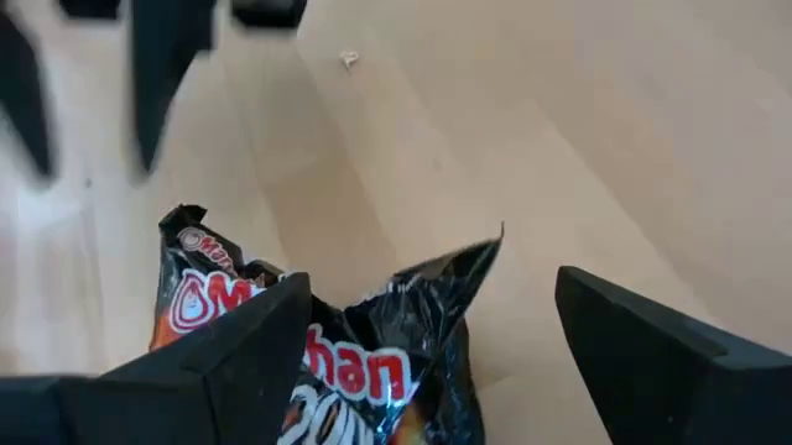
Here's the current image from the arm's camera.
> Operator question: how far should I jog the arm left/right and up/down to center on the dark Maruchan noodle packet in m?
About 0.009 m to the left and 0.013 m down.
